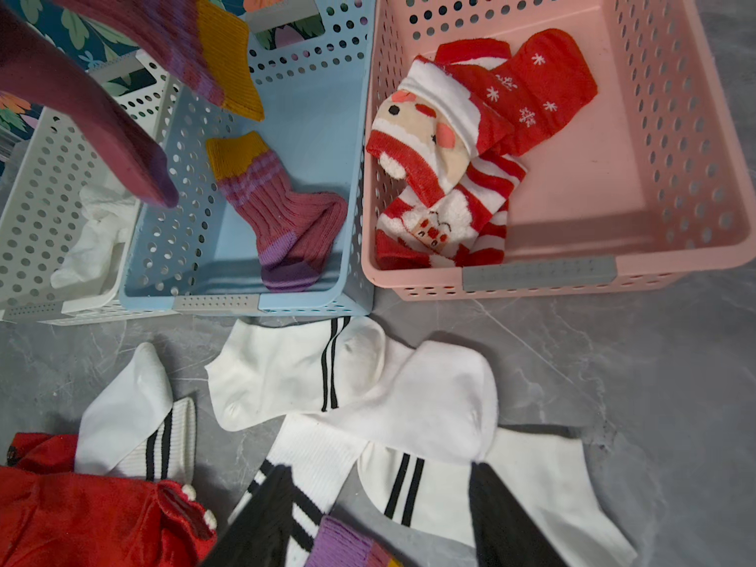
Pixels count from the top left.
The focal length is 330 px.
**How much approach distance remains between the fingertips and the white black-striped sock located at (321, 451)? (in cm) A rough figure will do. Spell it out.**
thirteen centimetres

**How much do the fingers need to go left or right to get in line with the white black-striped sock located at (321, 451)? (in cm) A rough figure will do. Spell it out.**
left: four centimetres

